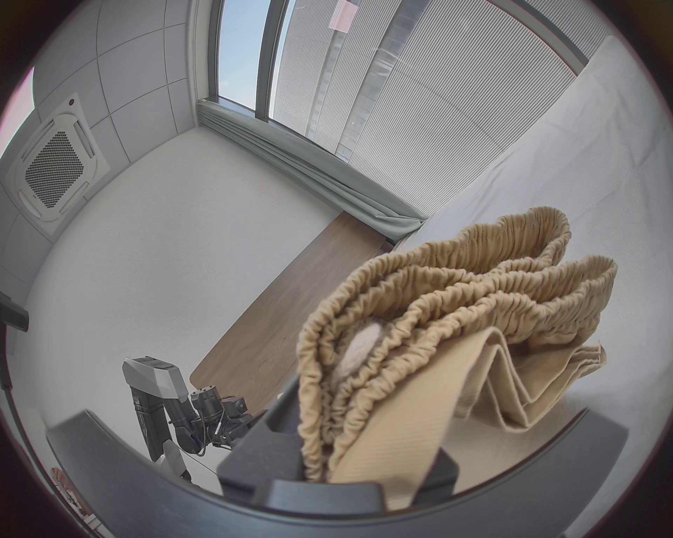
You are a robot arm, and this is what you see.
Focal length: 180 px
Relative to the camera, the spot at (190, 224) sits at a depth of 1002 mm.
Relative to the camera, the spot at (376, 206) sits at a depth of 1140 mm.
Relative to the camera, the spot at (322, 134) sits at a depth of 1126 mm.
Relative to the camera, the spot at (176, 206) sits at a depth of 1018 mm.
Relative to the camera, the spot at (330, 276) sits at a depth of 1098 mm.
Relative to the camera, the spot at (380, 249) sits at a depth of 1295 mm.
